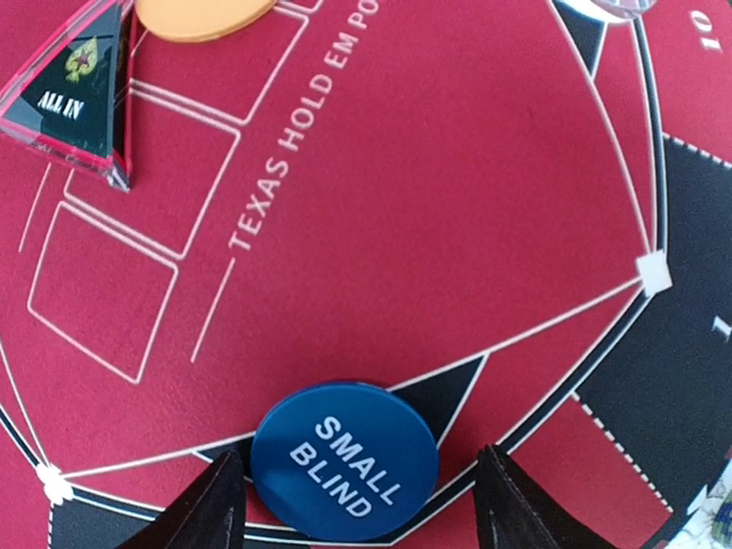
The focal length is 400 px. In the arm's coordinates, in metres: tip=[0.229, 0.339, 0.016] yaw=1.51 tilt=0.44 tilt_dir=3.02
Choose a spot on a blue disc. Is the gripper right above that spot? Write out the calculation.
Blue disc: at (347, 460)
Where the gripper would land: (360, 471)
Offset right in the picture ≈ -0.003 m
Offset up in the picture ≈ 0.005 m
Picture right, in the arm's axes = (cos(yaw), sin(yaw)) = (cos(1.51), sin(1.51)) = (0.061, 0.998)
Picture up, in the arm's axes = (-sin(yaw), cos(yaw)) = (-0.998, 0.061)
Move = offset right × picture right + offset up × picture up = -0.003 × (0.061, 0.998) + 0.005 × (-0.998, 0.061) = (-0.005, -0.003) m
New position = tip + move = (0.229, 0.339) + (-0.005, -0.003) = (0.224, 0.336) m
Length of the move = √((-0.005)² + (-0.003)²) = 0.006 m
Lined up (within 0.02 m)? 0.006 < 0.02, so yes
